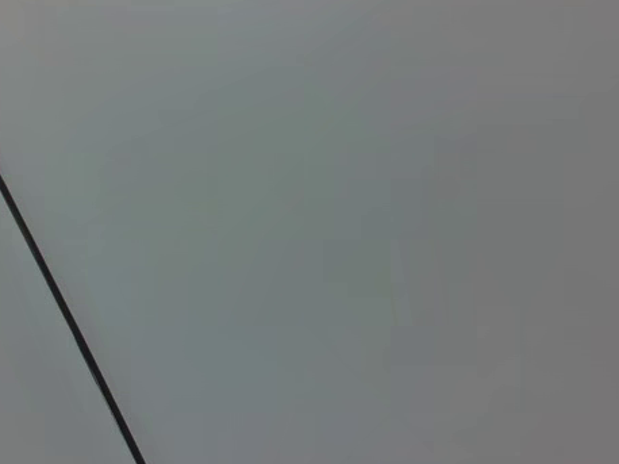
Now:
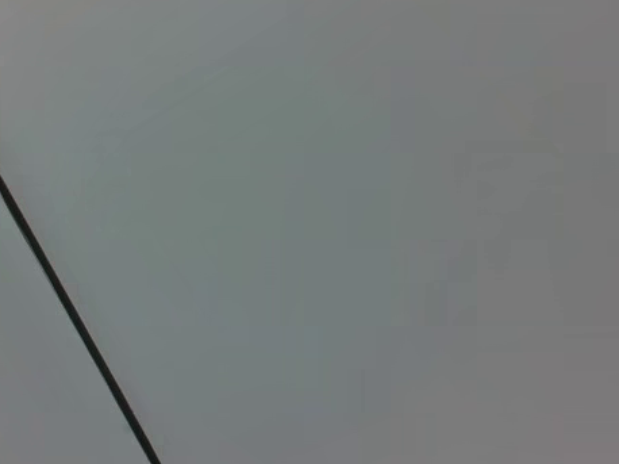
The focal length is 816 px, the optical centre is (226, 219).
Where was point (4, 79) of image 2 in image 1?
[79, 228]
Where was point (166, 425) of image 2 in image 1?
out of view
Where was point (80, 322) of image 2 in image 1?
[141, 456]
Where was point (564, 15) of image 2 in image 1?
[598, 172]
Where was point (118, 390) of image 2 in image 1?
out of view
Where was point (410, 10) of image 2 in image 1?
[450, 166]
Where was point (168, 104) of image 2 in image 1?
[226, 252]
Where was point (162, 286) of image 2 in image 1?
[218, 423]
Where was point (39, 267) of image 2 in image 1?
[105, 402]
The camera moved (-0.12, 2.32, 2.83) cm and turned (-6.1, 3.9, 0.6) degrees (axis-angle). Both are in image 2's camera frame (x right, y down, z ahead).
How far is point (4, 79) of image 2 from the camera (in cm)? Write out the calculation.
Same point in image 1: (79, 228)
Lens distortion: small
Corrected for the turn = (79, 228) rotated by (6.1, -3.9, -0.6) degrees = (20, 142)
Shift in y = 142 - 79 = 63 px
Pixels from centre = 142 - 219 = -77 px
Depth = (focal length × move down - pixels from centre × move ahead) / shift = (816 × 2.32 - (-77) × 2.83) / 63 = (1893.12 - (-217.91)) / 63 = 2111.03 / 63 = 33.5 cm
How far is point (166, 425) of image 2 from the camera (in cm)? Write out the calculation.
Same point in image 1: out of view, so can't triangulate
Depth ≈ 33.0 cm
